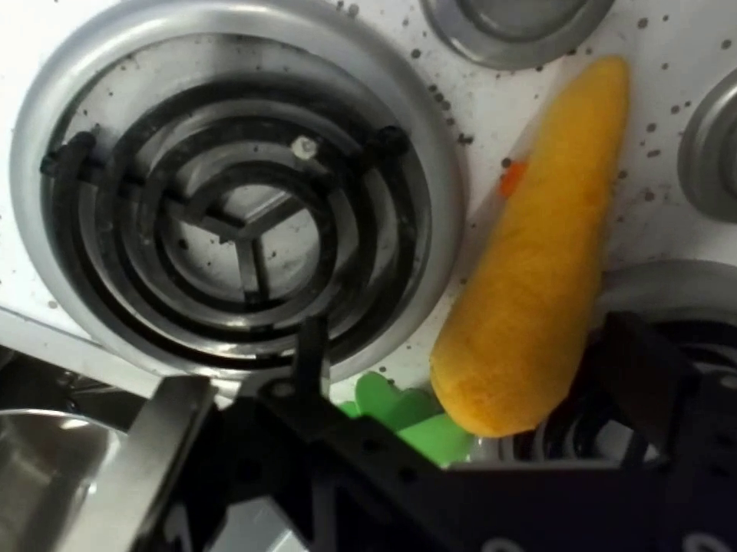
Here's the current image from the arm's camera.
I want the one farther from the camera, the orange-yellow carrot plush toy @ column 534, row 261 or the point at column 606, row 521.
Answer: The orange-yellow carrot plush toy @ column 534, row 261
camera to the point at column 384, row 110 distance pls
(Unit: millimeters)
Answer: 159mm
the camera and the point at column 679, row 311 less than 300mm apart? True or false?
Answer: True
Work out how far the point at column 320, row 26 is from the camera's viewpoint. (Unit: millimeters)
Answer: 148mm
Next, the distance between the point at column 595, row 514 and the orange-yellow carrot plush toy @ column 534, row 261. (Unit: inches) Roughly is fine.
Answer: 3in
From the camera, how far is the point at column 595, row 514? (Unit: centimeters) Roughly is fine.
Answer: 9cm
